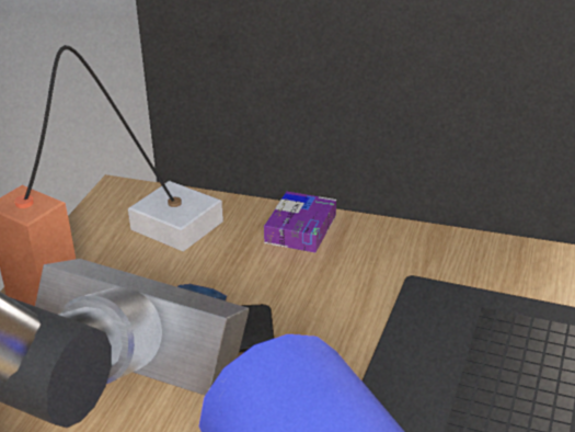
Operator: Does the camera see the box at (300, 222) at a greater distance than the laptop at (543, 409)? Write 1 for yes and 0 for no.
Robot: 1
Operator: Guess how far point (440, 74) is from the lens. Answer in m. Leave out the unit.
Robot: 1.28
Operator: Looking at this photo, what's the depth of point (294, 189)? Answer in m. Leave out the unit.
Robot: 1.46
